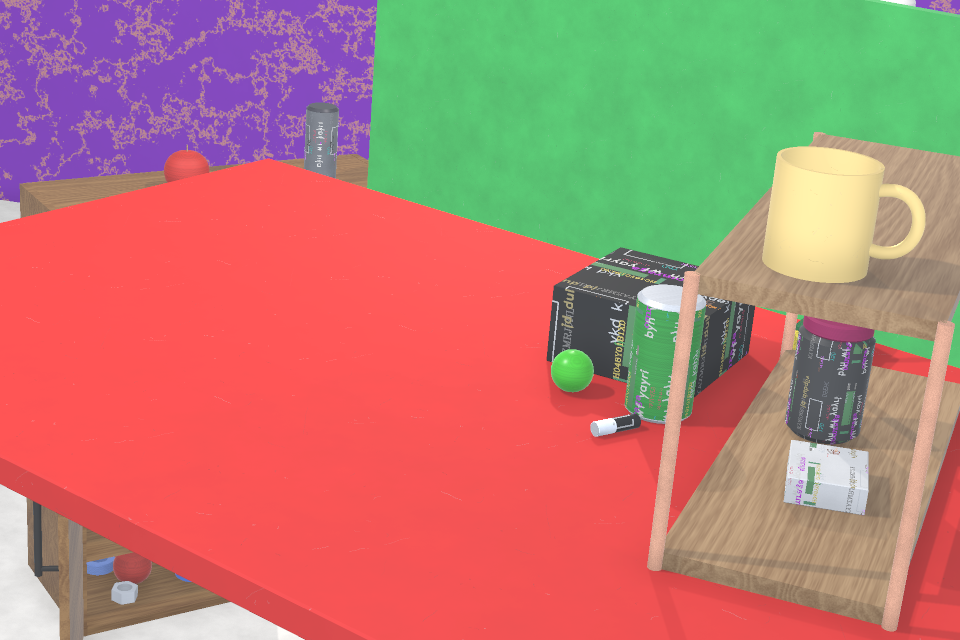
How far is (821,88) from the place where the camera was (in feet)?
6.856

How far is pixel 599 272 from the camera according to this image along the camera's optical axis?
1760mm

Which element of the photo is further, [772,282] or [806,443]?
[806,443]

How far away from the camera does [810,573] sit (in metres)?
1.327

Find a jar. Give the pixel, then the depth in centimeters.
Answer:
(829, 380), 153.5 centimeters

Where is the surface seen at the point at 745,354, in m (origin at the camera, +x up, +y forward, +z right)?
(-0.037, 1.798, 0.285)

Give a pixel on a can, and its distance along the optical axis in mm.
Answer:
[659, 352], 1586 mm

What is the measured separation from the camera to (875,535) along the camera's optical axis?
4.584 feet

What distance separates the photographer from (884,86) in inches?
80.26

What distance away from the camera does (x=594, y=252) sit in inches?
92.95

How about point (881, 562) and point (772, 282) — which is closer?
point (772, 282)

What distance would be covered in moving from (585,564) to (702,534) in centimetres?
10.5

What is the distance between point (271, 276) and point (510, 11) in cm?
64.1

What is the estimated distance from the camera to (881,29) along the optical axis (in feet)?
6.638

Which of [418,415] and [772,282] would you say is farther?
[418,415]

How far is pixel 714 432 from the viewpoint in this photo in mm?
1606

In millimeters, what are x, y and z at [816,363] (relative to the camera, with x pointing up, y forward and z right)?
(-40, 1536, 309)

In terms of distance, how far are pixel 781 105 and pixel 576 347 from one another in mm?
582

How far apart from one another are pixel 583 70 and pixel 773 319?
550 mm
